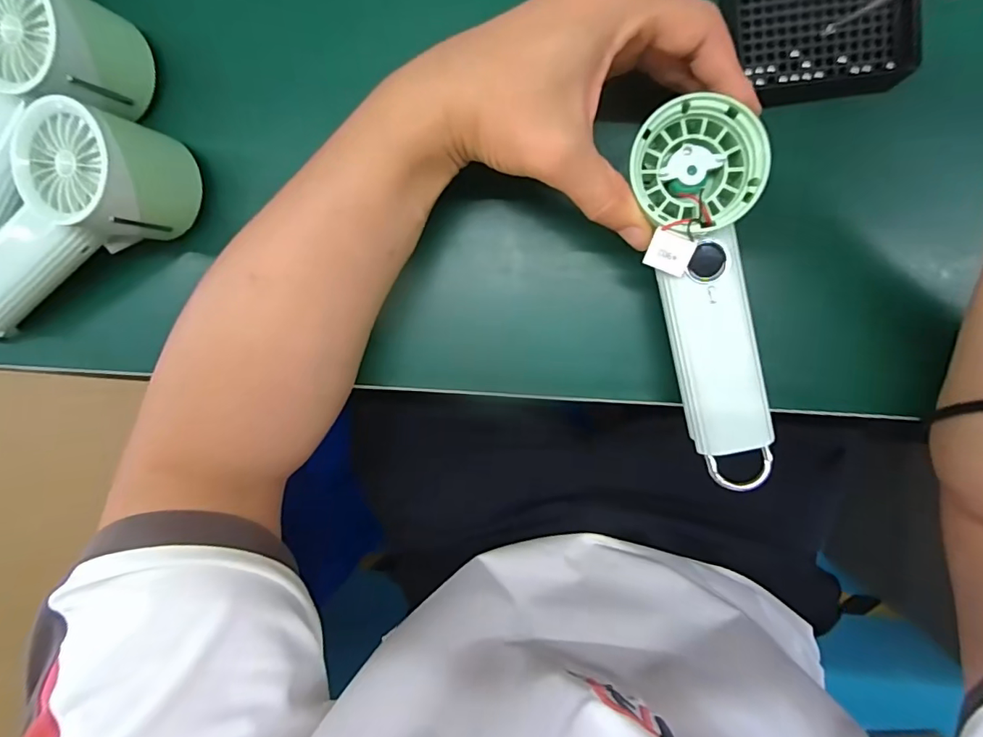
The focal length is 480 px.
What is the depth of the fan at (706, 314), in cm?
24.5
